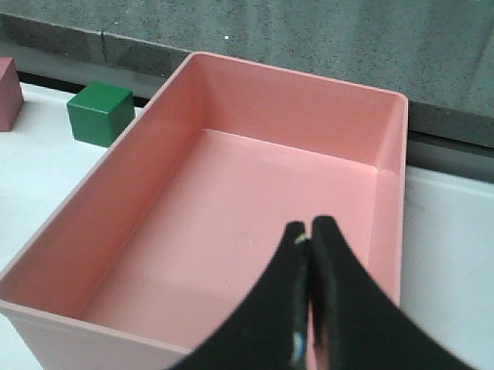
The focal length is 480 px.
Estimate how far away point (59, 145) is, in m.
0.516
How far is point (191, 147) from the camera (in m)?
0.532
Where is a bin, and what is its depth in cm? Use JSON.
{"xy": [397, 135], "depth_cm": 48.4}
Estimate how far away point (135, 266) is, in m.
0.404
